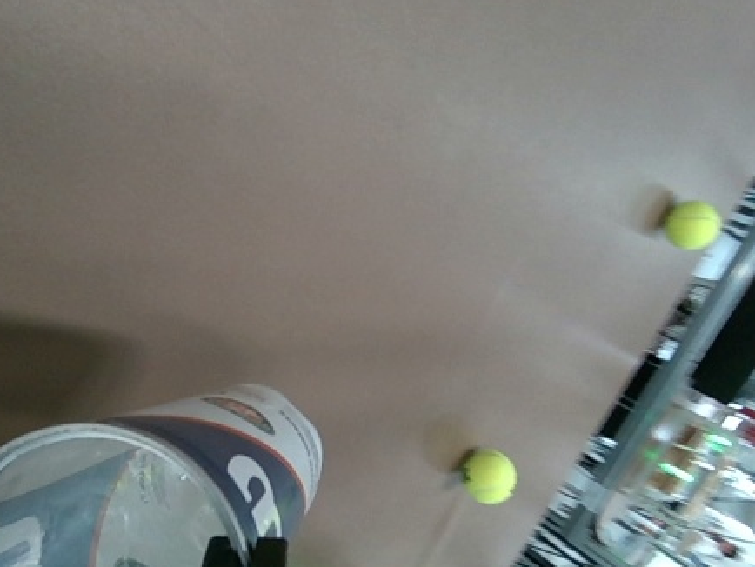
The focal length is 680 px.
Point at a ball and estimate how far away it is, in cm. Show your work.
Position in the image: (691, 226)
Edges: (674, 206), (710, 242)
Apparent span = sqrt((710 - 674)**2 + (242 - 206)**2) = 51 px
Actual span ~ 7.0 cm
Distance = focal length * actual span / apparent span = 680 * 7.0 / 51 = 93.3 cm
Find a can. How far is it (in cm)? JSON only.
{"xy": [84, 524], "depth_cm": 20.8}
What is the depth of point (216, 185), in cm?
35.7
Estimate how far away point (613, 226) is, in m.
0.821
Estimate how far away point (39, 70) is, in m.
0.265
